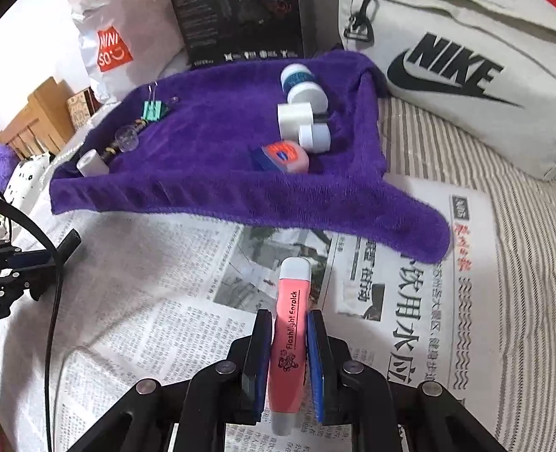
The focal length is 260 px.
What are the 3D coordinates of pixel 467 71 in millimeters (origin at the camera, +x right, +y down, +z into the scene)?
(171, -151, 160)

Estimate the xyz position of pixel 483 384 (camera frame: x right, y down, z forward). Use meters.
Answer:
(0.113, 0.084, 0.088)

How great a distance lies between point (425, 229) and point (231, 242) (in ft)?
0.398

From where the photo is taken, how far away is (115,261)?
0.177 m

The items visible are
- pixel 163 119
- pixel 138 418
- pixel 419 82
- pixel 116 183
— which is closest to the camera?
pixel 138 418

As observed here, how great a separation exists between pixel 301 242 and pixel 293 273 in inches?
1.46

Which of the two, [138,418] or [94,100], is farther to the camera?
[94,100]

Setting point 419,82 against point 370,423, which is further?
point 419,82

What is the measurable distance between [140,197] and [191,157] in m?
0.064

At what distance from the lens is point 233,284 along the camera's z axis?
0.152 metres

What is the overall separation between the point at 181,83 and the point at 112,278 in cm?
27.8

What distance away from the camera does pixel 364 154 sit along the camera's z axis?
14.7cm

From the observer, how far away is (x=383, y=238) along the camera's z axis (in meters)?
0.146

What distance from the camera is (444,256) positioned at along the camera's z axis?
0.136 meters

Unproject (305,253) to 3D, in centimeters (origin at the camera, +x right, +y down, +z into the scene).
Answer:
(1.7, 1.7, 15.7)

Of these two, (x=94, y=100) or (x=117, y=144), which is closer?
(x=117, y=144)

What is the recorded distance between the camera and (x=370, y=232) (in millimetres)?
148

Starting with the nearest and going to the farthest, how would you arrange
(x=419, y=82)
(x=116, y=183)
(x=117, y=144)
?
(x=116, y=183) → (x=419, y=82) → (x=117, y=144)

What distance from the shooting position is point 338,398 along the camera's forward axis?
0.211ft

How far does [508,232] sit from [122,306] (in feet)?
0.958

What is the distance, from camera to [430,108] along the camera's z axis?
0.735 feet

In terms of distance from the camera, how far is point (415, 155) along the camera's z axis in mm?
197
